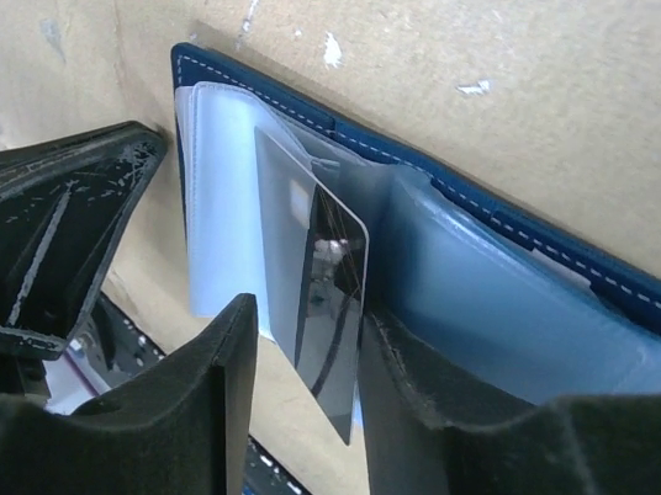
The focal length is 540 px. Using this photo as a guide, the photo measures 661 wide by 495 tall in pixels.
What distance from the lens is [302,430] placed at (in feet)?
0.800

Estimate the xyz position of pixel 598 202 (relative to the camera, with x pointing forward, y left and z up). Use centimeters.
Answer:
(10.2, -5.0, 0.8)

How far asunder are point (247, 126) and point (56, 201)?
0.076 metres

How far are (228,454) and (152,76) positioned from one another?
0.441ft

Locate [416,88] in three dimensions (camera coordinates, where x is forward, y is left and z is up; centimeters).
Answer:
(11.6, -1.8, 3.4)

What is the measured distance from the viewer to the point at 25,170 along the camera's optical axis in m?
0.164

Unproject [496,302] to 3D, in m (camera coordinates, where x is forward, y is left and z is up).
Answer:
(0.113, -0.034, -0.011)

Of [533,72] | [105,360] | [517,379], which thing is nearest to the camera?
[533,72]

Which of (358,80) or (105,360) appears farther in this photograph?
(105,360)

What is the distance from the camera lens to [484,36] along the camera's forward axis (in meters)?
0.101

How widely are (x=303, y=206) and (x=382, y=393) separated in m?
0.056

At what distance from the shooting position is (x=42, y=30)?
0.714ft

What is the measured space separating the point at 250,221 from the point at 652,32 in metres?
0.109

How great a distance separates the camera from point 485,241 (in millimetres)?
109

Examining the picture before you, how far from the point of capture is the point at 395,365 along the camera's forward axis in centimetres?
9.3

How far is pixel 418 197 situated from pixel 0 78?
26.6 centimetres

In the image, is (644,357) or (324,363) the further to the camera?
(324,363)

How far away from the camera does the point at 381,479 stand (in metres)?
0.098

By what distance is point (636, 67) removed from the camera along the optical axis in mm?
87

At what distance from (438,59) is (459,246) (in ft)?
0.126

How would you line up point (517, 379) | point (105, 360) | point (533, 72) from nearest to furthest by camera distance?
point (533, 72), point (517, 379), point (105, 360)

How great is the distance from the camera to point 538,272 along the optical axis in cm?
10.6

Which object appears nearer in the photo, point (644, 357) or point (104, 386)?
point (644, 357)
